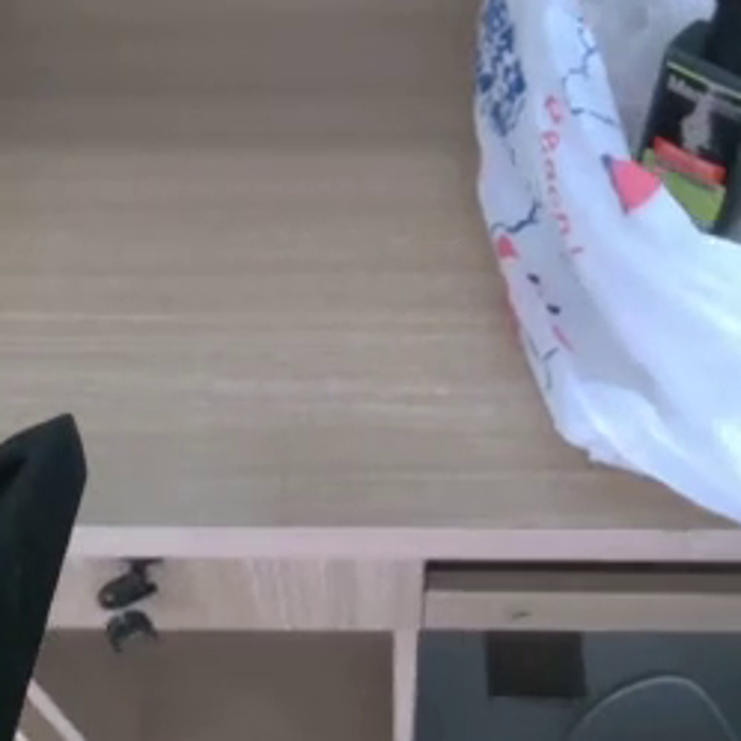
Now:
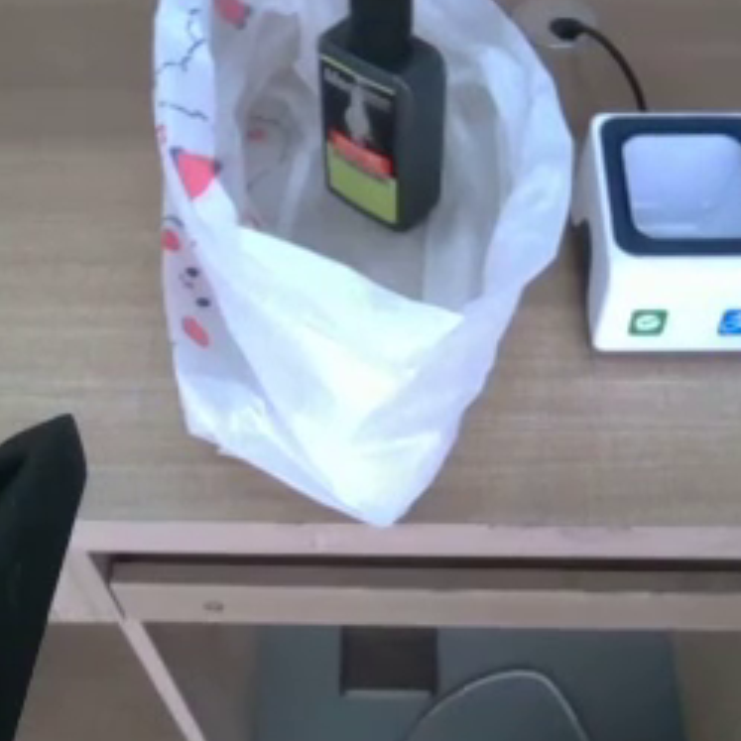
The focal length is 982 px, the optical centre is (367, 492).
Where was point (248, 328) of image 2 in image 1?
[669, 334]
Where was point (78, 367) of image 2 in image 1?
[424, 374]
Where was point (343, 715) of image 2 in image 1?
[497, 722]
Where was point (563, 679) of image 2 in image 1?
[712, 685]
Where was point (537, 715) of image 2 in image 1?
[688, 722]
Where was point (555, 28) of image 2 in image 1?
out of view
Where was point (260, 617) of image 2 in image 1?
[562, 624]
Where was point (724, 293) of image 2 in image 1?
out of view
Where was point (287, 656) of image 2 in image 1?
[434, 663]
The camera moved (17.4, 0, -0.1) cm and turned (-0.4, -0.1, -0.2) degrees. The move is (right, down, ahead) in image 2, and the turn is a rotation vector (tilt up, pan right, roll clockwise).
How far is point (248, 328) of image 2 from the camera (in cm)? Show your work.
Match in image 1: (669, 334)
Lens distortion: small
With the camera's turn undone = (669, 334) rotated by (0.4, 0.1, 0.2) degrees = (672, 328)
Shift in x = 672 - 248 = 424 px
Pixels from centre = 672 - 367 = 305 px
Depth = (focal length * move right - pixels from centre * move ahead) / shift = (982 * 17.4 - 305 * (-0.1)) / 424 = (17086.8 - (-30.5)) / 424 = 17117.3 / 424 = 40.4 cm
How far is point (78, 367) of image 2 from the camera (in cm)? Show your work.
Match in image 1: (424, 374)
Lens distortion: small
With the camera's turn undone = (424, 374) rotated by (0.4, 0.1, 0.2) degrees = (426, 367)
Shift in x = 426 - 78 = 348 px
Pixels from centre = 426 - 367 = 59 px
Depth = (focal length * move right - pixels from centre * move ahead) / shift = (982 * 17.4 - 59 * (-0.1)) / 348 = (17086.8 - (-5.9)) / 348 = 17092.7 / 348 = 49.1 cm
